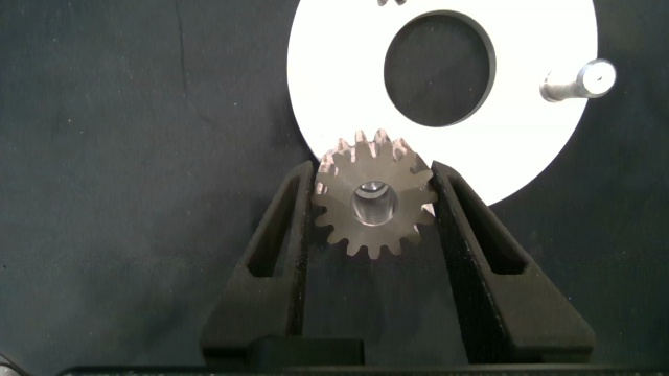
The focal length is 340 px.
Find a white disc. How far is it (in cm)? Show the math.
Pixel: (503, 144)
Edge pixels: (292, 102), (585, 102)
Apparent size = 585 - 292 = 293 px
Actual size ≈ 13.3 cm
Depth = focal length * actual size / apparent size = 340 * 13.3 / 293 = 15.4 cm
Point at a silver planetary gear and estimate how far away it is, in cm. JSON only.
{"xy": [374, 192], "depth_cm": 12.6}
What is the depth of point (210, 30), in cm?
15.6
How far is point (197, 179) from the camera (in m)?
0.174
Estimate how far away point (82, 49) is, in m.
0.161
